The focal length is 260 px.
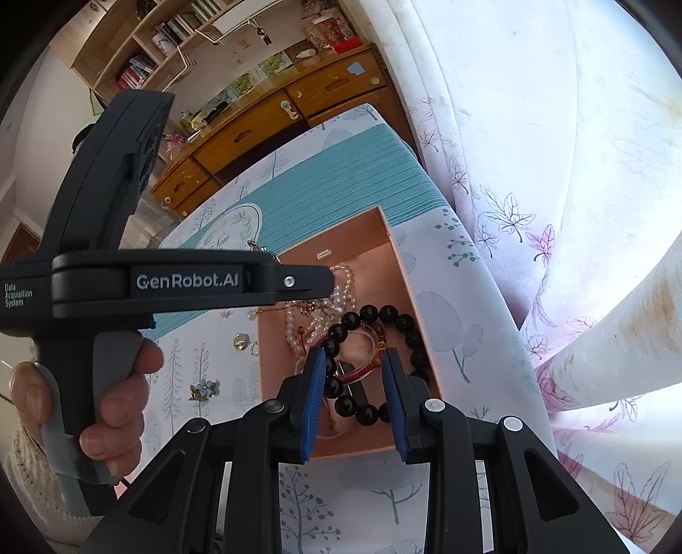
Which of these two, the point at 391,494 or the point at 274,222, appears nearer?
the point at 391,494

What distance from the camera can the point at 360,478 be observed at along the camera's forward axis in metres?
0.166

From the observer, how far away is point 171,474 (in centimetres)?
4.5

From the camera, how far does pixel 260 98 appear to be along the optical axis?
718mm

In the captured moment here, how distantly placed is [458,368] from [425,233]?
12.9 cm

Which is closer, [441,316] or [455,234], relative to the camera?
[441,316]

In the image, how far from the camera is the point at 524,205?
290mm

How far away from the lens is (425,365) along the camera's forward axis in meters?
0.178

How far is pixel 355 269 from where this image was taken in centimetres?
25.2

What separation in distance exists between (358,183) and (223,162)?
939 mm

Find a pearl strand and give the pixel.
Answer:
[345,286]

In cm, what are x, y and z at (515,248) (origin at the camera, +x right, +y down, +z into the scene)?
(28.1, -7.7, 38.3)

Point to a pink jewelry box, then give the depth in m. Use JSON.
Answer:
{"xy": [375, 238], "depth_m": 0.243}

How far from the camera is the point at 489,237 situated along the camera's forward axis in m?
0.421

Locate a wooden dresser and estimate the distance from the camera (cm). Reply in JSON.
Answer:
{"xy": [276, 114], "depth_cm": 78.8}

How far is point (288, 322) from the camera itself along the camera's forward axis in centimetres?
24.9

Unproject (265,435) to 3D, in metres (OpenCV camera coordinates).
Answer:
(-0.024, 0.040, 0.063)

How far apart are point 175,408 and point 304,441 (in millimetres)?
355

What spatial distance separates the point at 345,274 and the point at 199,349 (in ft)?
0.779

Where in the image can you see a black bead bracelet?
[375, 315]

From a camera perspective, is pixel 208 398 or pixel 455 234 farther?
pixel 208 398
